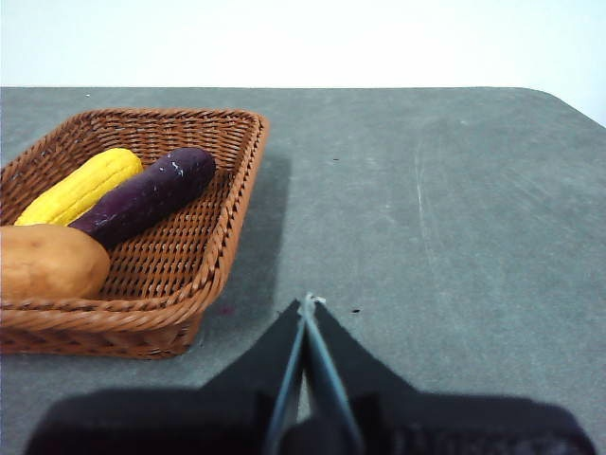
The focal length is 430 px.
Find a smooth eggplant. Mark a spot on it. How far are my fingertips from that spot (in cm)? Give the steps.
Where the fingertips would meet: at (313, 328), depth ~ 12.3 cm
Smooth eggplant: at (143, 196), depth ~ 32.5 cm
Ahead = object depth - fingertip depth = 32.5 - 12.3 = 20.2 cm
Right of the fingertips ~ -12.8 cm
Down from the fingertips ~ -5.2 cm
Total distance = sqrt(ahead**2 + right**2 + down**2) = sqrt(20.2**2 + (-12.8)**2 + (-5.2)**2) = 24.5 cm
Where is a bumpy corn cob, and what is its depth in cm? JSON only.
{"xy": [80, 185], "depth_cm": 32.6}
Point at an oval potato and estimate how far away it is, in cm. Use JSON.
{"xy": [49, 263], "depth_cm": 23.0}
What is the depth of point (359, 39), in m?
0.668
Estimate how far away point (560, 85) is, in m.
0.708
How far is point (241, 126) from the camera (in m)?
0.422
